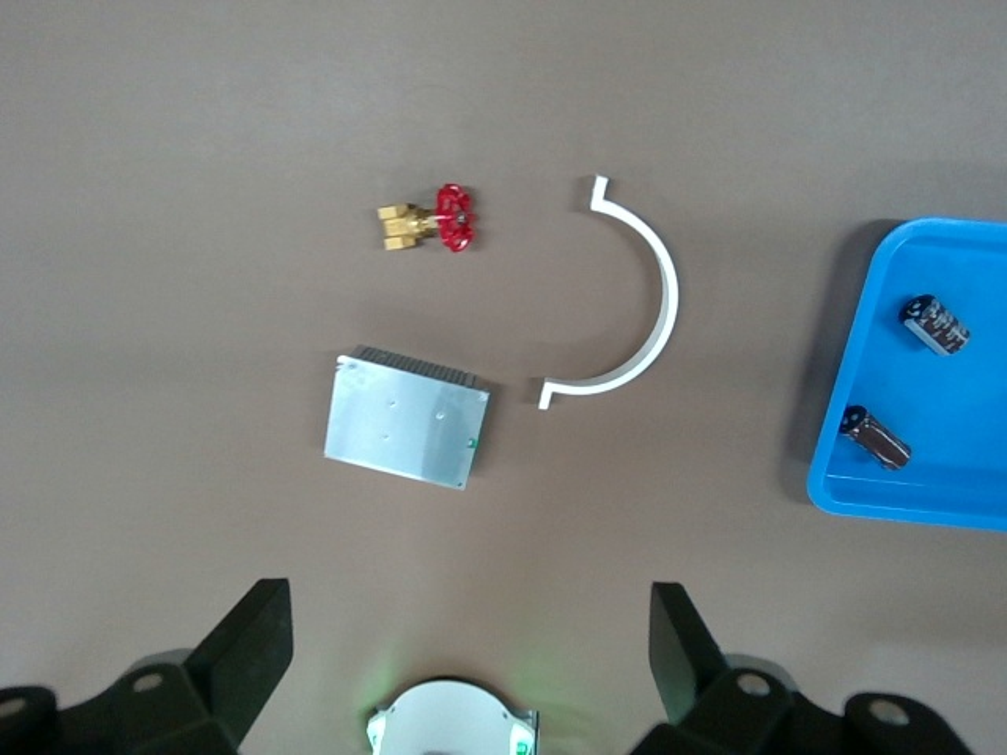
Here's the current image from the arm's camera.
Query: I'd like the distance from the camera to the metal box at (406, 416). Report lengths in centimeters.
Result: roughly 52.5 cm
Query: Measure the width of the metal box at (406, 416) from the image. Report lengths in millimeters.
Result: roughly 130 mm
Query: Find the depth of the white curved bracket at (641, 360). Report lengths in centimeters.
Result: roughly 51.5 cm
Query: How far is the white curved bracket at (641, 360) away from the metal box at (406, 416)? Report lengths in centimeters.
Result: roughly 20.5 cm
